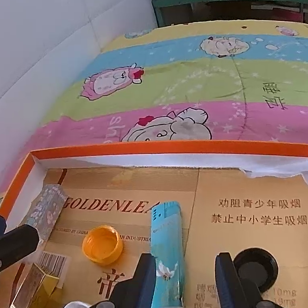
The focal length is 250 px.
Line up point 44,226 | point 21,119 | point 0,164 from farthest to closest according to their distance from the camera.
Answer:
point 21,119
point 0,164
point 44,226

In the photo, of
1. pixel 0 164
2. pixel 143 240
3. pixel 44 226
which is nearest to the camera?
pixel 143 240

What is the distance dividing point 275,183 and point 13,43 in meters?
0.420

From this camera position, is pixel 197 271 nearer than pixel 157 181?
Yes

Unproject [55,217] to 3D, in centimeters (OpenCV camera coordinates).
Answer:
(-9.4, 5.6, 21.3)

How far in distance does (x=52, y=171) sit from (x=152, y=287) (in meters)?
0.212

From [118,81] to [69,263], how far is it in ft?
0.966

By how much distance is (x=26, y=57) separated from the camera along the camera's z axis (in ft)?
1.185

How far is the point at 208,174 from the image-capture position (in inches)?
8.08

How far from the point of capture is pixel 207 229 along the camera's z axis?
169 millimetres

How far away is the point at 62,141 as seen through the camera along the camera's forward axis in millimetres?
311

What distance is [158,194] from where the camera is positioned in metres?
0.205

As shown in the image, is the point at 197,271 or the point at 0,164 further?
the point at 0,164

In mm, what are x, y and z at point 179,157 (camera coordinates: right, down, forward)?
(21, 3, 209)

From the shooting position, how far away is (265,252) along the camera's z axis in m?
0.132

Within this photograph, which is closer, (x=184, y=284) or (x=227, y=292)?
(x=227, y=292)

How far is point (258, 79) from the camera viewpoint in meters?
0.300

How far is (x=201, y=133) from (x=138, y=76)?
18.4 centimetres

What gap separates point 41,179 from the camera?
0.265m

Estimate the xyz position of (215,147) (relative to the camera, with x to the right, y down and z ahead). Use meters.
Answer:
(0.049, -0.005, 0.192)

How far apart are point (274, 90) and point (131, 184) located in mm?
207

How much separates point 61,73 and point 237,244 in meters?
0.443

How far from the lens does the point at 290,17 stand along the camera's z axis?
1.260 m
